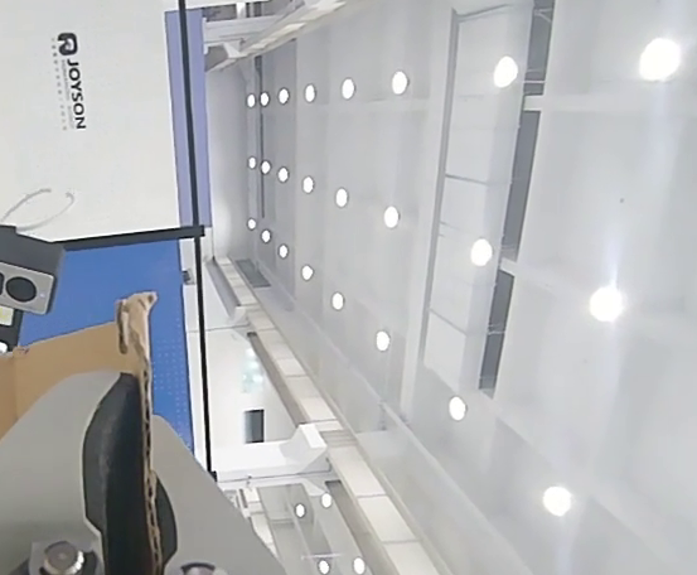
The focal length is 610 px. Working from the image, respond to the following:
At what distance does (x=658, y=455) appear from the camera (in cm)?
425.8

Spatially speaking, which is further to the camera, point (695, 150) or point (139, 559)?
point (695, 150)

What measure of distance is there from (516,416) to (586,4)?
278.3 centimetres

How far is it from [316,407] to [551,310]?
2829 mm

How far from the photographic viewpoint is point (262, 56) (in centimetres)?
779.4

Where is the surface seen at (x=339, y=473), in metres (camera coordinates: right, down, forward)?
(-0.025, 1.905, 6.399)

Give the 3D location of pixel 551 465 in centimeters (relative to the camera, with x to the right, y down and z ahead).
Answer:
(146.6, 130.5, 487.4)

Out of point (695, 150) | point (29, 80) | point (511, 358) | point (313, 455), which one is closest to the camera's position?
point (29, 80)

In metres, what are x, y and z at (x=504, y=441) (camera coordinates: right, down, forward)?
(1.251, 1.249, 5.340)

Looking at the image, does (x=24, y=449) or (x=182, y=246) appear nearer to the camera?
(x=24, y=449)

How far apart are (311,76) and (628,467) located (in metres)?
5.132

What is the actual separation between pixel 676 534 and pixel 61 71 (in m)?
4.277

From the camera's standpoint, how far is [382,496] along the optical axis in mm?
6283

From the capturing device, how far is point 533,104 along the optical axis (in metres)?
5.276

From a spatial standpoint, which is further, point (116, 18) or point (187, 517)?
point (116, 18)

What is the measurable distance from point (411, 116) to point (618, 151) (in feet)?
6.995

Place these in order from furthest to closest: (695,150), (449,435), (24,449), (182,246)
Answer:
(449,435) → (695,150) → (182,246) → (24,449)

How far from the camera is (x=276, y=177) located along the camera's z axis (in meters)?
7.729

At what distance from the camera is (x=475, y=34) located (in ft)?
18.715

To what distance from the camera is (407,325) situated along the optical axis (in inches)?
247.84

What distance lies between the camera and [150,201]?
289.4 centimetres

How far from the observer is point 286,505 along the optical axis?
637.6cm

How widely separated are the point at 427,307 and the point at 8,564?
6.064m
